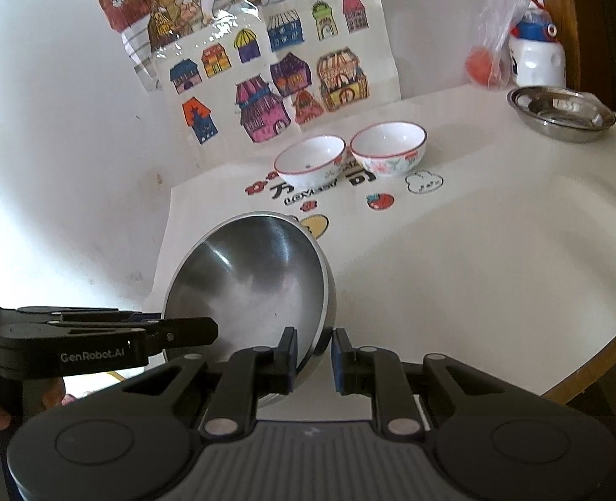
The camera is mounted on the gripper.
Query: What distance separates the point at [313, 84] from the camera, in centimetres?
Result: Close to 45.9 centimetres.
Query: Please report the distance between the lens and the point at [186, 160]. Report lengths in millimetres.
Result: It's roughly 500 millimetres from the lens.
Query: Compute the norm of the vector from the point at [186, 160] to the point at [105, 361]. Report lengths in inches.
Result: It's about 17.8 inches.
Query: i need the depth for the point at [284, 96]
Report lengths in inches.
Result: Depth: 18.2 inches.
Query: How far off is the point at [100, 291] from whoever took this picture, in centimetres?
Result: About 63.7 centimetres from the camera.
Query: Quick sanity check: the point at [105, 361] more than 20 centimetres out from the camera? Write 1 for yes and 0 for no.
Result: 0
